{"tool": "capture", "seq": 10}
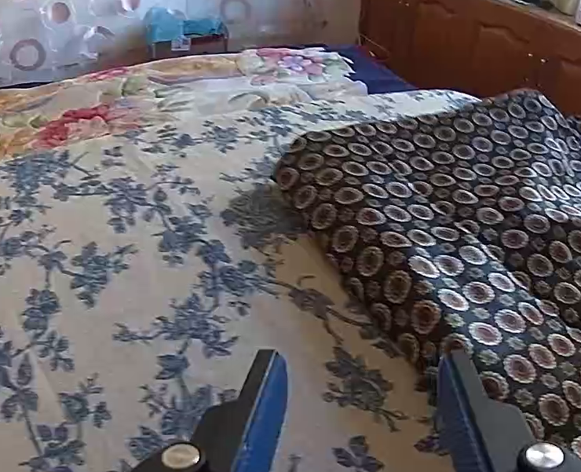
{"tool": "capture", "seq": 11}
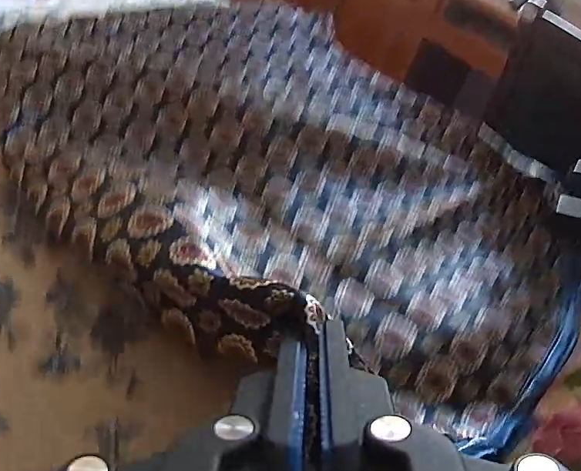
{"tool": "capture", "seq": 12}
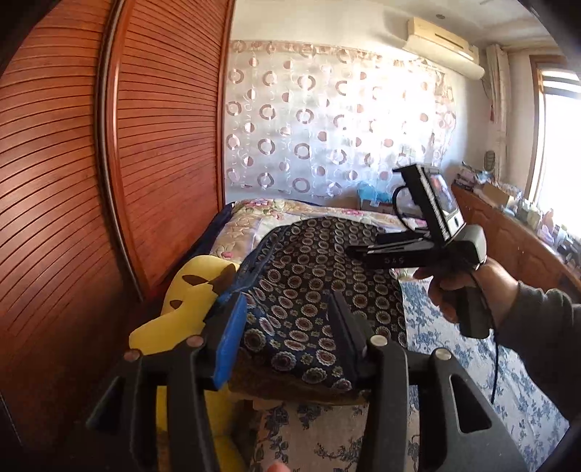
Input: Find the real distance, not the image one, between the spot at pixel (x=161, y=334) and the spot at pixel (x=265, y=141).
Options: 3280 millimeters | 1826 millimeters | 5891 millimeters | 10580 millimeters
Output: 1826 millimeters
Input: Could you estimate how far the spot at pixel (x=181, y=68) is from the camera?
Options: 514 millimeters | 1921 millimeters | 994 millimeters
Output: 514 millimeters
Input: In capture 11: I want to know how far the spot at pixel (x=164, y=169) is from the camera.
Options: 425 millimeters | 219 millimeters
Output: 219 millimeters
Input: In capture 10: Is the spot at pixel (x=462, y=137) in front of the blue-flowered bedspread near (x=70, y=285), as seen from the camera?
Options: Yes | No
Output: No
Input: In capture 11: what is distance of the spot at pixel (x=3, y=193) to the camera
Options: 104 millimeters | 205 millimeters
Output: 205 millimeters
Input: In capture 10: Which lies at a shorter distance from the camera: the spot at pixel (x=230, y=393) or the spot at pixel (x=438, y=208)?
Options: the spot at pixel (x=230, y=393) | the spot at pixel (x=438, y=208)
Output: the spot at pixel (x=230, y=393)
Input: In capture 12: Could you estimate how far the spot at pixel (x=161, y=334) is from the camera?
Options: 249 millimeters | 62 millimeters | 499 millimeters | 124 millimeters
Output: 249 millimeters
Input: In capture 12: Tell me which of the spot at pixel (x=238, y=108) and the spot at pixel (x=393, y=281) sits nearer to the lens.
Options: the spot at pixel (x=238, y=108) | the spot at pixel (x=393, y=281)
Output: the spot at pixel (x=393, y=281)
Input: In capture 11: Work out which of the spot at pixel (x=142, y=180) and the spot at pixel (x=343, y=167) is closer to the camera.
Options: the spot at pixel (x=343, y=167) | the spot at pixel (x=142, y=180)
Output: the spot at pixel (x=142, y=180)
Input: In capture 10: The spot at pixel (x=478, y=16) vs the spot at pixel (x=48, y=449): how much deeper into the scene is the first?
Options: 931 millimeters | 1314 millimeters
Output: 1314 millimeters
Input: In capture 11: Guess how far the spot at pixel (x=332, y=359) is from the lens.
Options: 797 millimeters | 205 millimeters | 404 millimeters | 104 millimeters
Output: 104 millimeters
